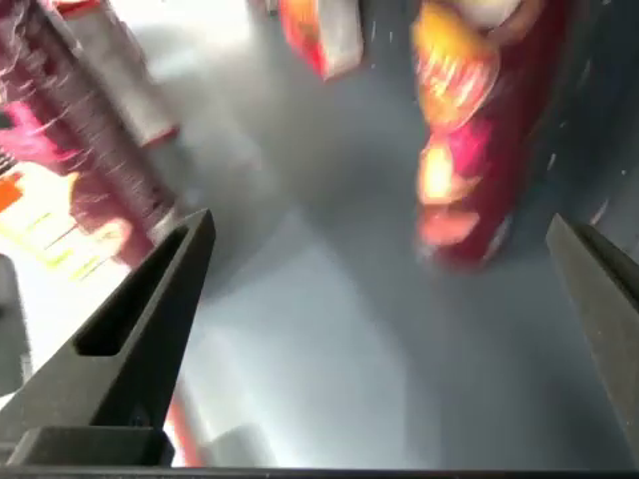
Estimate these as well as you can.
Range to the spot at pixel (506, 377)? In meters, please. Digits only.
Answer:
0.268
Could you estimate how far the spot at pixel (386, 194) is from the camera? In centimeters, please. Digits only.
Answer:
36.0
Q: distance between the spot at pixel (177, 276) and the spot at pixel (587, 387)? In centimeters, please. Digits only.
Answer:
26.5
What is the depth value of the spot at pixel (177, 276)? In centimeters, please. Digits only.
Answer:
10.0
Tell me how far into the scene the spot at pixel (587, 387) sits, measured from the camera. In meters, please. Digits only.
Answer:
0.256
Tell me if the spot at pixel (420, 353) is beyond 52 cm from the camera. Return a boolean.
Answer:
False
